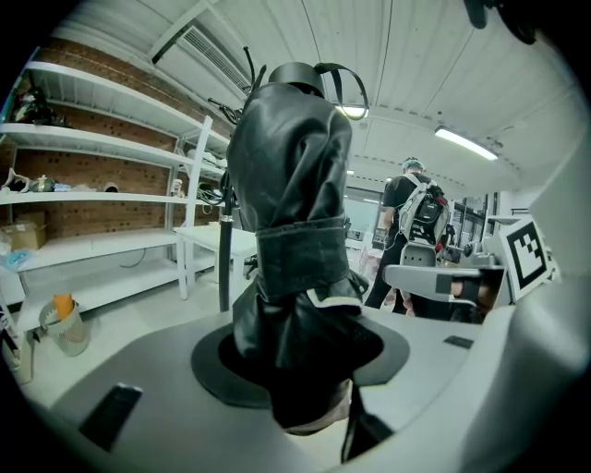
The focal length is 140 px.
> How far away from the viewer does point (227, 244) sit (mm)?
That's 537 mm.
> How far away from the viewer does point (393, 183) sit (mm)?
That's 977 mm.
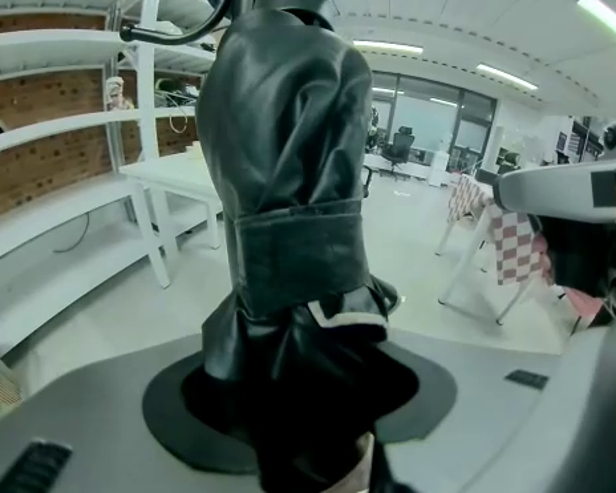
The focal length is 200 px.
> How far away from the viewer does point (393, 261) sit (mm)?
That's 1647 mm.
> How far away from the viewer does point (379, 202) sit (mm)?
That's 2795 mm.
